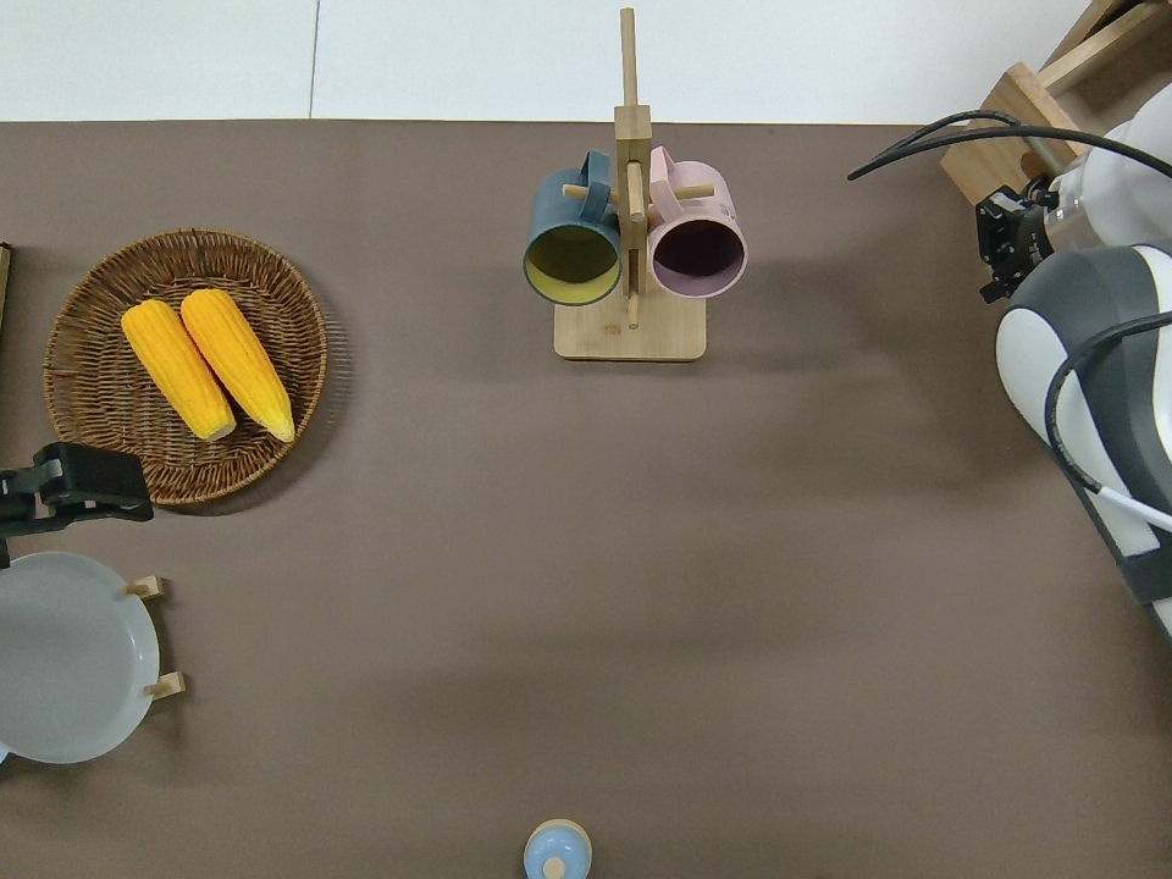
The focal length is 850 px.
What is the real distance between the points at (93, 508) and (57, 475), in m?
0.05
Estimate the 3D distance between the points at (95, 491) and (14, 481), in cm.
3.6
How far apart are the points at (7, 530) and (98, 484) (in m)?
0.05
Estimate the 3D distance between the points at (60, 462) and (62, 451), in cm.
0.7
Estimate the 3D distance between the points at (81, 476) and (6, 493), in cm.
3.3
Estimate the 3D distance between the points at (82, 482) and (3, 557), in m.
0.14
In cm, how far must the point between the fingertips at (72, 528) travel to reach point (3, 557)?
4.2
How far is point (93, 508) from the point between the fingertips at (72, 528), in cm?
7.3
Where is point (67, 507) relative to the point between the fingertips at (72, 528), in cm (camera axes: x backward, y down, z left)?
6.2, -1.8, -4.0
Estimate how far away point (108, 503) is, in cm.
46.0
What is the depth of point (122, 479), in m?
0.47
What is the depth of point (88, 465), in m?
0.44
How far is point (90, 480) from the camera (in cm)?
43.8
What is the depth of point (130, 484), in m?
0.47
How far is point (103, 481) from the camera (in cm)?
44.6
